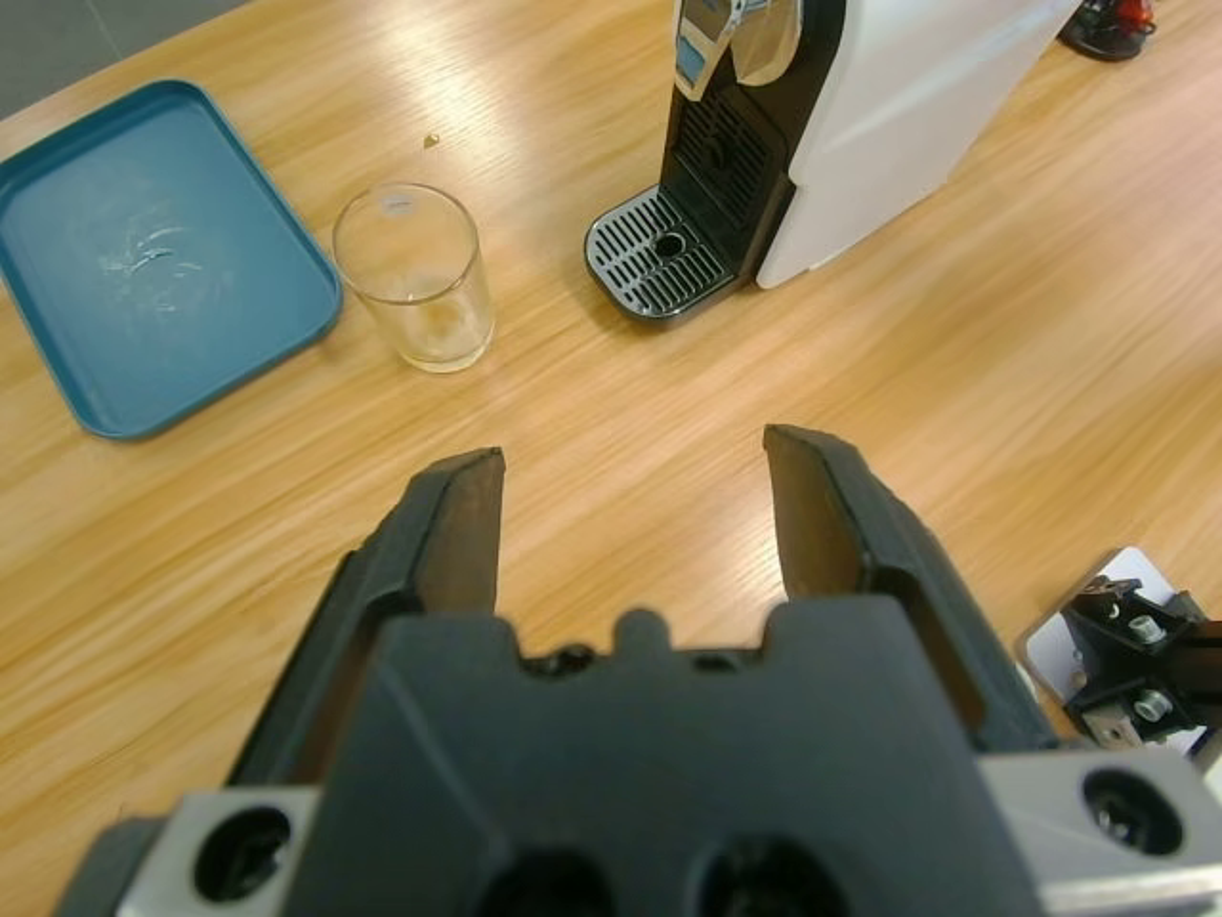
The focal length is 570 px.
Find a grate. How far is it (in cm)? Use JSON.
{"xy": [655, 262], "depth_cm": 36.2}
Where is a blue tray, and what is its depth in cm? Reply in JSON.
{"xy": [163, 276], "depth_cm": 35.7}
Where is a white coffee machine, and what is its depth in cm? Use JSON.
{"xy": [821, 113], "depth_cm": 24.2}
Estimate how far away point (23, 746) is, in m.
0.288
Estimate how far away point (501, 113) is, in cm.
40.8
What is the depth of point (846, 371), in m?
0.378
